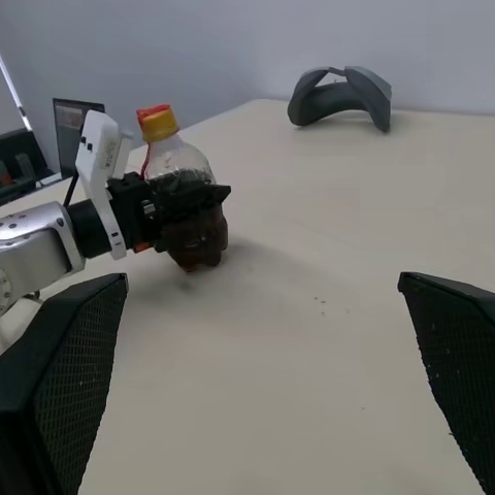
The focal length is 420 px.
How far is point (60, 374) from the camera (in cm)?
6.5
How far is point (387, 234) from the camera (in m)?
0.376
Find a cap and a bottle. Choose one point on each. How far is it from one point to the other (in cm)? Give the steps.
Cap: pixel (158, 123), depth: about 33.6 cm
Bottle: pixel (176, 165), depth: about 34.5 cm
Difference in the image plane: about 3.5 cm
Depth difference = 34.5 - 33.6 = 0.9 cm
Total distance = sqrt(difference in the image plane^2 + depth difference^2) = sqrt(3.5^2 + 0.9^2) = 3.6 cm
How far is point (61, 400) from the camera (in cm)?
6.5
